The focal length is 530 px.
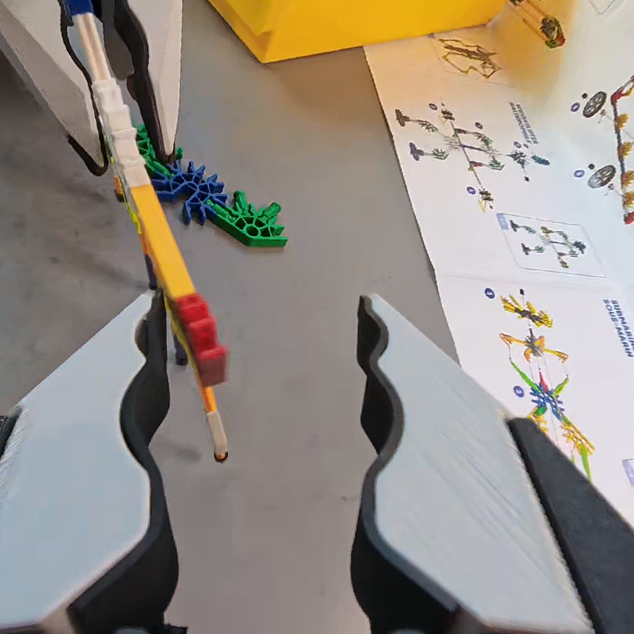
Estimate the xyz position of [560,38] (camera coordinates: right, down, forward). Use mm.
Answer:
(185, -213, 455)

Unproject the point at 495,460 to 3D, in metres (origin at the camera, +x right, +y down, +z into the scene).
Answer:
(0.028, 0.023, 0.086)

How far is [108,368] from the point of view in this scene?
101 mm

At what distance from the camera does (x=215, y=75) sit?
33.0cm

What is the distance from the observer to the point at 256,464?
8.33 inches

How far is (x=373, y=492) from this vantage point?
7.8 centimetres

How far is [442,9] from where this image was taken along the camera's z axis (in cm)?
43.4

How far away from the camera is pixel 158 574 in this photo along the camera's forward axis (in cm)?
6.8

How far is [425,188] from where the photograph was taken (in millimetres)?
353

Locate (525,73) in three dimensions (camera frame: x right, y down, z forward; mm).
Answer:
(167, -197, 476)

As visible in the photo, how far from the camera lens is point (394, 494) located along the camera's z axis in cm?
7.8

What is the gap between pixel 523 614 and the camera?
63mm
